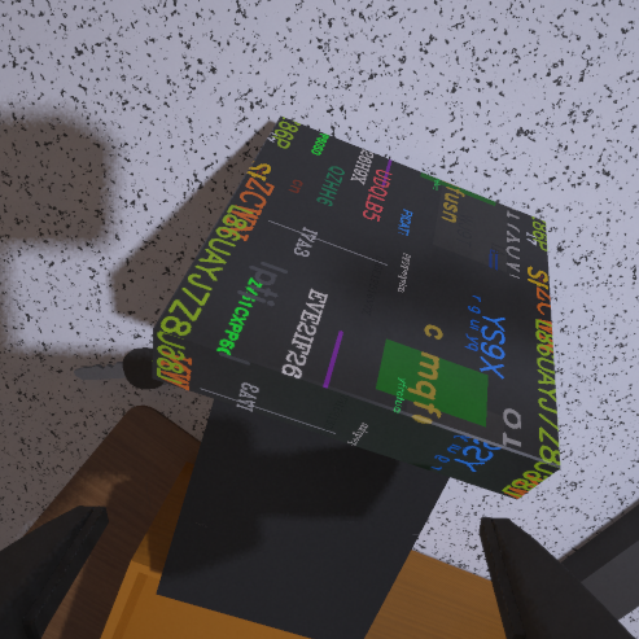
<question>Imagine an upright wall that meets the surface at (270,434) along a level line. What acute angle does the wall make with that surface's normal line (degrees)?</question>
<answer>0 degrees</answer>
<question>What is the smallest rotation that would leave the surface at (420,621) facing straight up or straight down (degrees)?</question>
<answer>90 degrees</answer>
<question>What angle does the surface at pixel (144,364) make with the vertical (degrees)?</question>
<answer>90 degrees</answer>
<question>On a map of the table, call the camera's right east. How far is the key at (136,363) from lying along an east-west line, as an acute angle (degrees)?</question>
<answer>5 degrees</answer>
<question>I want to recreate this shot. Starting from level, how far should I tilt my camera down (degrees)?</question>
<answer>70 degrees</answer>
